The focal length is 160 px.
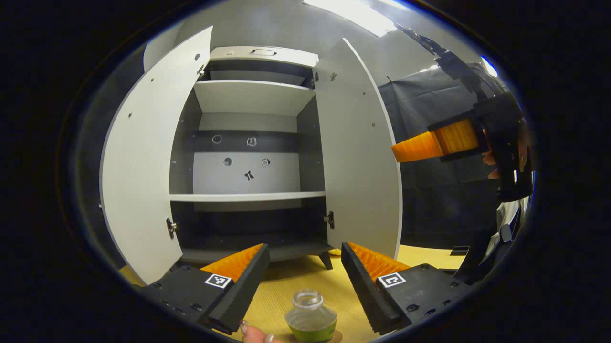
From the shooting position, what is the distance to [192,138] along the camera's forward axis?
0.504 meters

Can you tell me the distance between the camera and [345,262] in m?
0.119

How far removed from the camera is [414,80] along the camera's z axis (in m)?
0.773

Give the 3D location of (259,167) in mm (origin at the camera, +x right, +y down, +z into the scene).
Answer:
(-204, -29, 669)

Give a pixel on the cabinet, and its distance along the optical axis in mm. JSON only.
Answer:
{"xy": [248, 143], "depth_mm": 657}

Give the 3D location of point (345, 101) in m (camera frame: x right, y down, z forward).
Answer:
(0.112, -0.222, 0.362)

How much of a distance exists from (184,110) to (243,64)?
351 mm

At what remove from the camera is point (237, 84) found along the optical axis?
0.439 meters

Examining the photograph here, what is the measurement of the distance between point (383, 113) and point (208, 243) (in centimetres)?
67.7

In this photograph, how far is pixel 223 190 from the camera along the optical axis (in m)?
0.598

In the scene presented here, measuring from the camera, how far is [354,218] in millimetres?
347

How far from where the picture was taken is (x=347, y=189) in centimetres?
37.6

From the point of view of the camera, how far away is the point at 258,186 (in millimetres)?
660

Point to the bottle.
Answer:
(310, 317)

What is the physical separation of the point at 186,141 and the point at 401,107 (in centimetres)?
137.7

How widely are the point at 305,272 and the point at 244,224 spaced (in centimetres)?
33.9

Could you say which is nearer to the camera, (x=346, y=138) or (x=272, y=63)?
(x=346, y=138)

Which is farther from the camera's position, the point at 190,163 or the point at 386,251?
the point at 190,163
